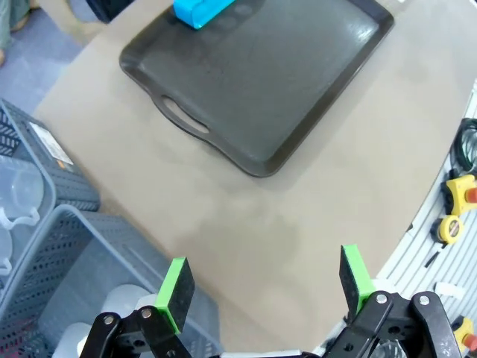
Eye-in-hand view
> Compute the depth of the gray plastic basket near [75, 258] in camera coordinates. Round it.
33 cm
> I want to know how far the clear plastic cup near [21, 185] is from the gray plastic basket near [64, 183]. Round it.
10 cm
